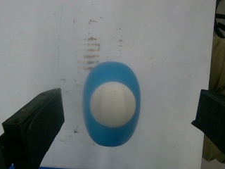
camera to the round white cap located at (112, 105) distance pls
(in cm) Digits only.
10.1
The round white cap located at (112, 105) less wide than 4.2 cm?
yep
